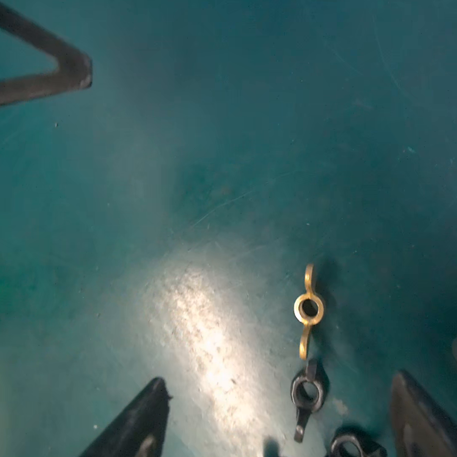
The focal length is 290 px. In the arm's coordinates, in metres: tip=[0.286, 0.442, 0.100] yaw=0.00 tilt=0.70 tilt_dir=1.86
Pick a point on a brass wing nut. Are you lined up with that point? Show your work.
Brass wing nut: at (308, 308)
Where the gripper would land if lowered straight down: (307, 360)
Offset right in the picture ≈ 0.002 m
Offset up in the picture ≈ 0.028 m
Picture right, in the arm's axes = (cos(yaw), sin(yaw)) = (cos(0.00), sin(0.00)) = (1.000, 0.000)
Picture up, in the arm's axes = (-sin(yaw), cos(yaw)) = (0.000, 1.000)
Move = offset right · picture right + offset up · picture up = 0.002 · (1.000, 0.000) + 0.028 · (0.000, 1.000) = (0.002, 0.028) m
Goal = tip + move = (0.286, 0.442) + (0.002, 0.028) = (0.288, 0.470) m
Length of the move = √(0.002² + 0.028²) = 0.028 m
Lined up (within 0.02 m)? 0.028 ≥ 0.02, so no
